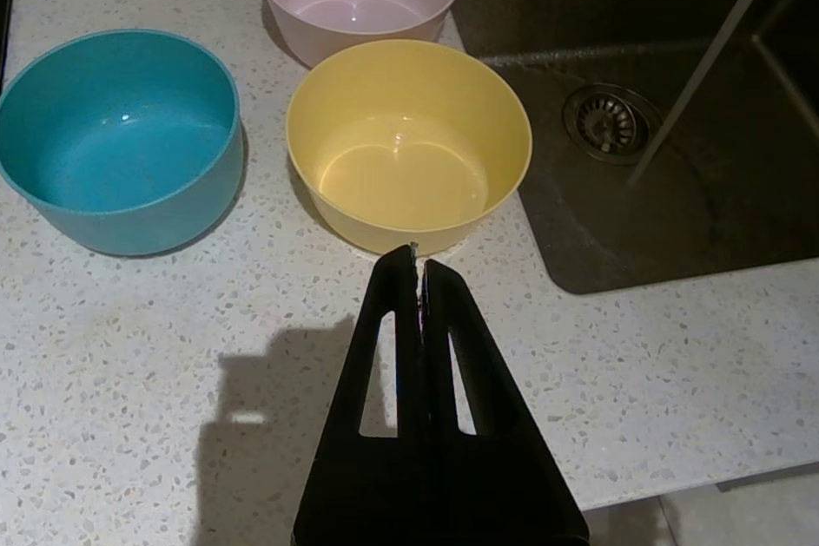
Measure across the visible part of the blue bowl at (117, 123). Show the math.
Real size ≈ 12.2 cm
Edges: (117, 30), (117, 256)
Size in the image = 256 - 30 = 226 px
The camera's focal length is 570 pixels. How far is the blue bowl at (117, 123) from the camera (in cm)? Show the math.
Distance from the camera = focal length · real size / size in the image = 570 · 12.2 / 226 = 30.8 cm
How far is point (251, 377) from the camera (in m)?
0.280
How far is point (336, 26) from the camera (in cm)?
38.1
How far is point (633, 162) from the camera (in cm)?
35.5
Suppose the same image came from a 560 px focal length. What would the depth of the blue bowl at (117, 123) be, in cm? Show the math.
Distance from the camera = focal length · real size / size in the image = 560 · 12.2 / 226 = 30.2 cm
